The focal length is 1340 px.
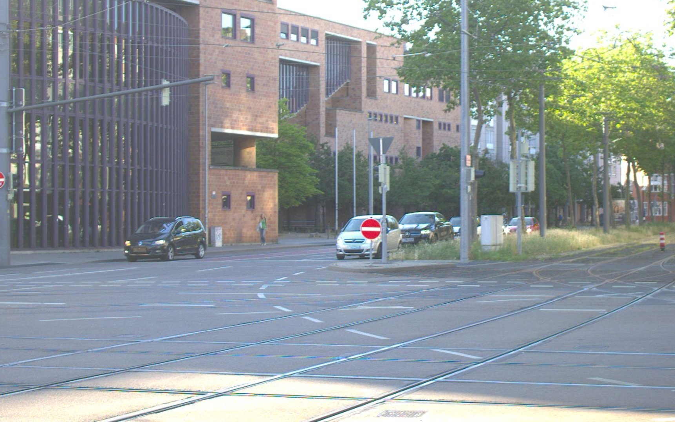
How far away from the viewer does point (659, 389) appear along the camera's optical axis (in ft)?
40.8

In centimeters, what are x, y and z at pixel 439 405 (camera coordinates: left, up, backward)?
(-87, -164, -1144)

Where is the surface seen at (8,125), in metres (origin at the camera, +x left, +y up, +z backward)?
(11.96, 3.07, -48.61)

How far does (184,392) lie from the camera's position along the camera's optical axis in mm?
12272

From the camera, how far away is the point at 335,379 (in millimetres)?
13291

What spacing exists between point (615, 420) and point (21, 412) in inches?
191

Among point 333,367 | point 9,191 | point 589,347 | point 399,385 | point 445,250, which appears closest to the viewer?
point 399,385

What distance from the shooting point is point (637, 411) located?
1087 cm

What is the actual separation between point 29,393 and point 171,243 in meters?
39.5

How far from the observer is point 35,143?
1896 inches

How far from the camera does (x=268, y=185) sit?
76259 millimetres

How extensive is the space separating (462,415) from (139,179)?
51.9m

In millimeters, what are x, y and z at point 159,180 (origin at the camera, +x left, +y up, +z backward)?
(8426, 1450, -63258)

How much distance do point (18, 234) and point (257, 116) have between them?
28.9 meters

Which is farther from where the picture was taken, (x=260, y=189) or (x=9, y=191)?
(x=260, y=189)

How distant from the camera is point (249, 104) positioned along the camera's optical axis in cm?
7448

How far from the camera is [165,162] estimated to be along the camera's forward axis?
63.8 m

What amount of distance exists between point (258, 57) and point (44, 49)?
20.5m

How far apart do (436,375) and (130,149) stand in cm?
4878

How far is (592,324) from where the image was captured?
1999cm

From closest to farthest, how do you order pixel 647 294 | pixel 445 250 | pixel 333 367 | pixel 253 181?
pixel 333 367 → pixel 647 294 → pixel 445 250 → pixel 253 181

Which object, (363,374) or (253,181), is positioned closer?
(363,374)

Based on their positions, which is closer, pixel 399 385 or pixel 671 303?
pixel 399 385
